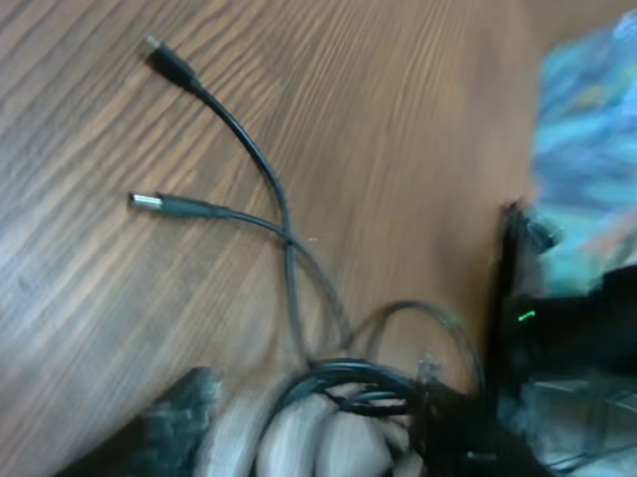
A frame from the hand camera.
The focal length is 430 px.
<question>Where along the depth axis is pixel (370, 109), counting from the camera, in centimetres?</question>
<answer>About 34.9 cm.</answer>
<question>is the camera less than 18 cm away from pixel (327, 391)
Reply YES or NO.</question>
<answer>NO.</answer>
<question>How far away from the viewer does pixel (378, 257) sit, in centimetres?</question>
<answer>About 32.3 cm.</answer>
